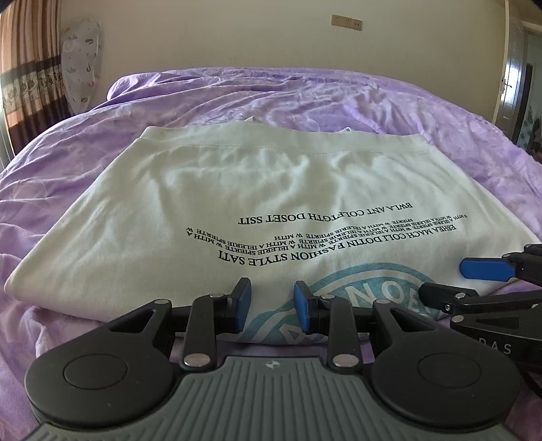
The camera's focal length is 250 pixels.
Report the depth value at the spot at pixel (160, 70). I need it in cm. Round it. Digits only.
143

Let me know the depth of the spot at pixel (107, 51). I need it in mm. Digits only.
1214

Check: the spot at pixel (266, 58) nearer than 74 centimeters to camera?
No

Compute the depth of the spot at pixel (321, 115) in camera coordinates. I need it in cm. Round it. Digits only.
45

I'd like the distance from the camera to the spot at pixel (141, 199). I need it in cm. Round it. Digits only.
20

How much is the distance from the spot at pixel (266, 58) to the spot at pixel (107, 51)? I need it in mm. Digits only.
1204

